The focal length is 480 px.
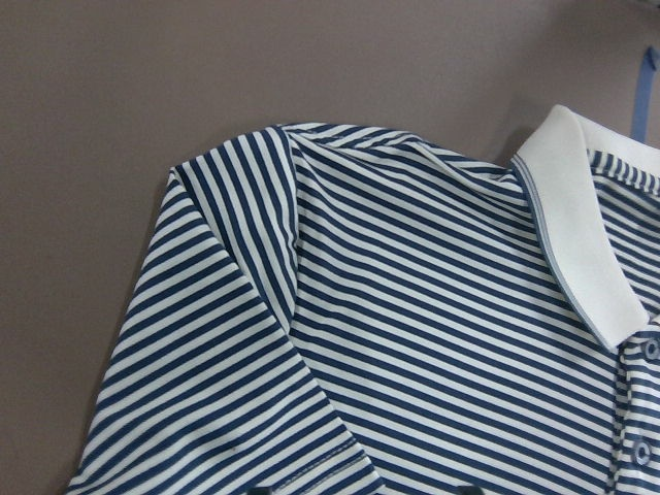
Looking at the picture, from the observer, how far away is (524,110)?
0.253 m

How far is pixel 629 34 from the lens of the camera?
281mm

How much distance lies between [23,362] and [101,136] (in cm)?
9.2

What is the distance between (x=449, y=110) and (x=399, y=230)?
72 mm

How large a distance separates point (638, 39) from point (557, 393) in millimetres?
215

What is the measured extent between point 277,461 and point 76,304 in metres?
0.097

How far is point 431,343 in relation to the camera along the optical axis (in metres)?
0.208

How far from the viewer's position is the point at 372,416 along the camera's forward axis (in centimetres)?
19.5

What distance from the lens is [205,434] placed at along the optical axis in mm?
176

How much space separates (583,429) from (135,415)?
7.60 inches

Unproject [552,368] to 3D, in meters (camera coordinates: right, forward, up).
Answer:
(0.103, 0.222, -0.055)

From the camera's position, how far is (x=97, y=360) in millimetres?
180

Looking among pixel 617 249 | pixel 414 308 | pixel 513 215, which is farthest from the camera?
pixel 617 249

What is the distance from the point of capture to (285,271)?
0.195 meters

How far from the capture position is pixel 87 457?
6.62 inches

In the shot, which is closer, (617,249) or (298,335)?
(298,335)

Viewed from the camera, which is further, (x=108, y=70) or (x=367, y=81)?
(x=367, y=81)

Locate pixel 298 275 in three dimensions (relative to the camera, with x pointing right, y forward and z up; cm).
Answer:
(-1.3, 20.1, -1.1)

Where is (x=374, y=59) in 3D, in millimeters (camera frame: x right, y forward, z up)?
(22, 235, 94)

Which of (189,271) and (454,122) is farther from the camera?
(454,122)

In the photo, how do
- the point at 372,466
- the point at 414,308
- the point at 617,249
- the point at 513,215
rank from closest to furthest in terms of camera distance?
the point at 372,466 → the point at 414,308 → the point at 513,215 → the point at 617,249

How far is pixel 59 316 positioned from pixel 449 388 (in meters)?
0.159

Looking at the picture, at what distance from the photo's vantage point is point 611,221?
254 millimetres
